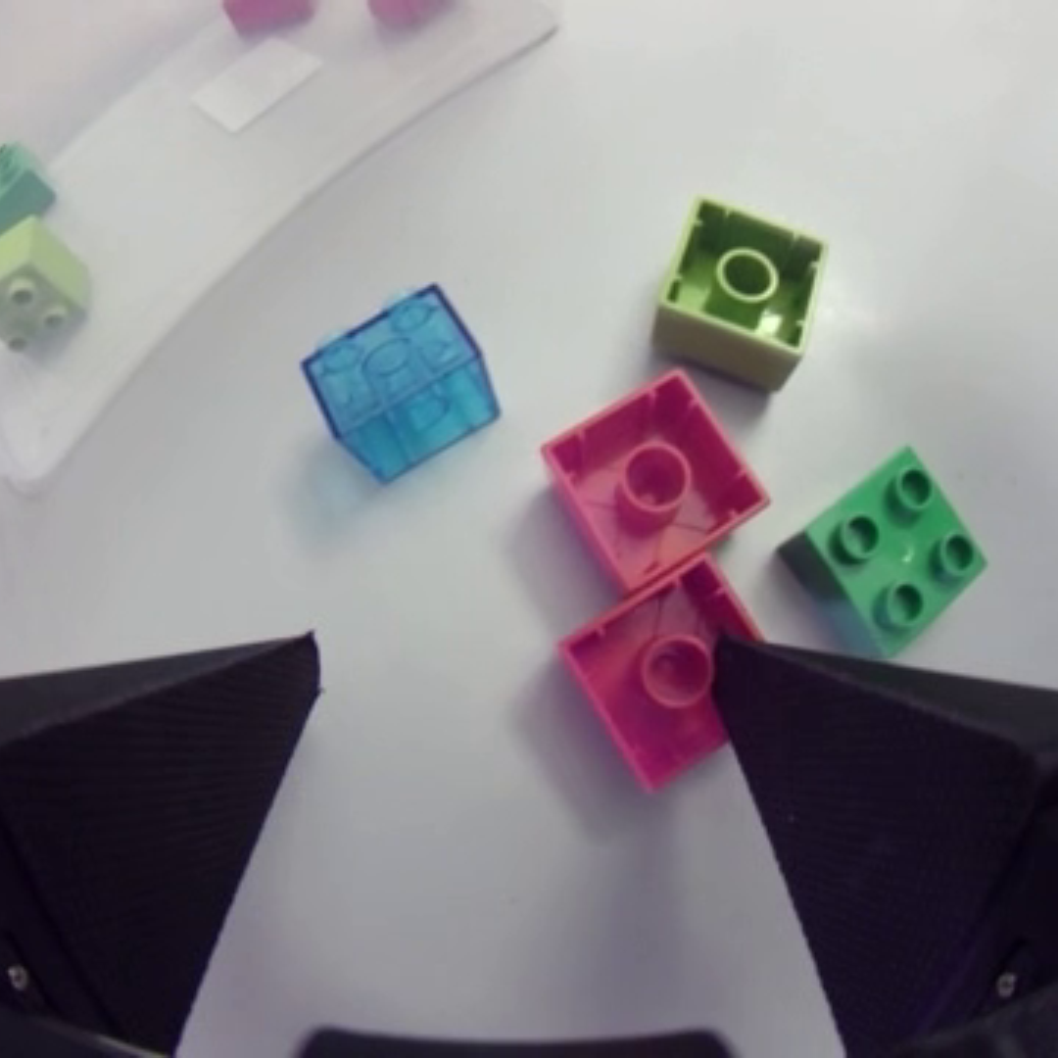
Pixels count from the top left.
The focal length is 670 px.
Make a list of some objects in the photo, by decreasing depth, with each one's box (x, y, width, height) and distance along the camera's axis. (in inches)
1. green toy block: [652, 200, 174, 191]; 5.1 in
2. red toy block: [544, 370, 226, 224]; 5.0 in
3. translucent blue toy block: [303, 285, 197, 197]; 4.8 in
4. red toy block: [558, 555, 203, 236]; 4.7 in
5. green toy block: [779, 447, 208, 211]; 4.5 in

